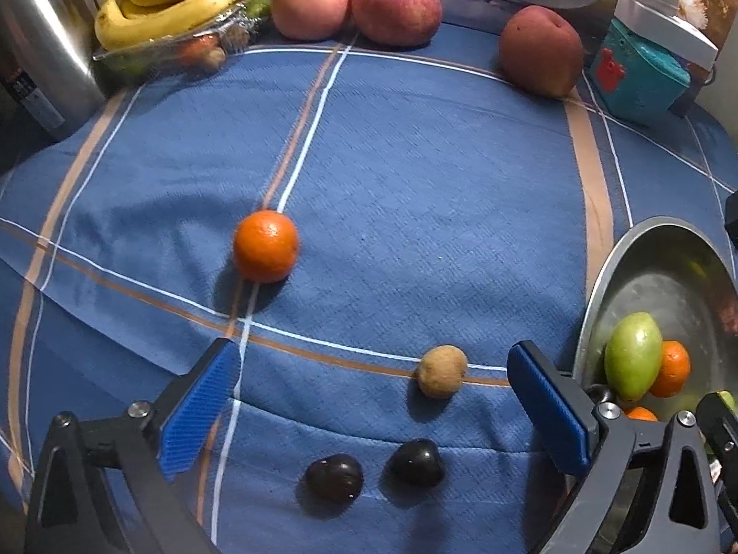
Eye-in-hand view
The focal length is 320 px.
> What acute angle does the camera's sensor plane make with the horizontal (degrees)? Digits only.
15
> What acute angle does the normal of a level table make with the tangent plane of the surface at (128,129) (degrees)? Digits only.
90
